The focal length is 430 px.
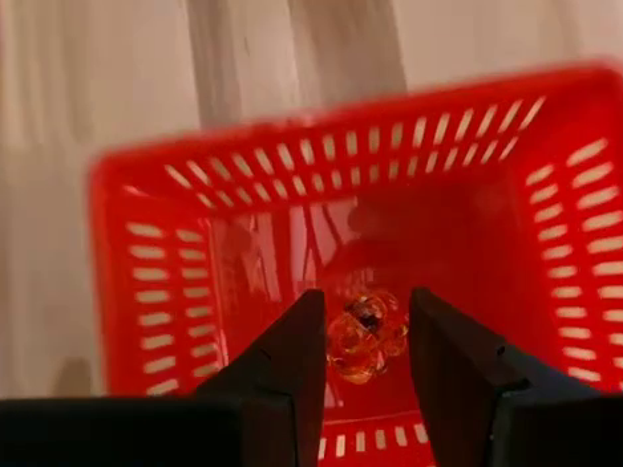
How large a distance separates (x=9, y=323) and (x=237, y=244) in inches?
3.95

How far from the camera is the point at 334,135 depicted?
12.6 centimetres

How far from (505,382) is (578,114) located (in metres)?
0.10

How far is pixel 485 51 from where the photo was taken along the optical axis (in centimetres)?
17.0

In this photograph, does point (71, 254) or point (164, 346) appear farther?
point (71, 254)

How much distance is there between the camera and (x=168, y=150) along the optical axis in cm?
12.2

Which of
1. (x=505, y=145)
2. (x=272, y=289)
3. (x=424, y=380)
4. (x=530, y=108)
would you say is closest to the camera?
(x=424, y=380)

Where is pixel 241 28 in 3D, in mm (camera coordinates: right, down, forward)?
(-30, -87, 184)

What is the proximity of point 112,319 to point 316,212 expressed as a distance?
0.08 m

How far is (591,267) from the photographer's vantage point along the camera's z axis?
132 mm

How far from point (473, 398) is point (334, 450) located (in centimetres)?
9.8

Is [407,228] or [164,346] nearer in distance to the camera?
[164,346]

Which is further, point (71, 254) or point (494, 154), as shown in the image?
point (71, 254)

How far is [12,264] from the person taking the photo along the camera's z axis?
184 mm

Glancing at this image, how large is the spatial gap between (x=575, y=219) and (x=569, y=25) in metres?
0.09

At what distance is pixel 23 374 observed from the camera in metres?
0.18

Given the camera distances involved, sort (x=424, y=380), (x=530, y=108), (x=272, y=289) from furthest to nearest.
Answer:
(x=272, y=289) > (x=530, y=108) > (x=424, y=380)

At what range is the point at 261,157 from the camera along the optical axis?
0.433ft

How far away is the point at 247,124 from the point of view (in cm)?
17.9

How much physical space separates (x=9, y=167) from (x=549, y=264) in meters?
0.22

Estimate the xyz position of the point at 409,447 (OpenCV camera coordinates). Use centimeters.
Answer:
(3.3, 7.2, 14.3)

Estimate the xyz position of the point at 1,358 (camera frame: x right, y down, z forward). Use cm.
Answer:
(-12.6, 5.1, 18.0)

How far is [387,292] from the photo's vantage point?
16.4cm
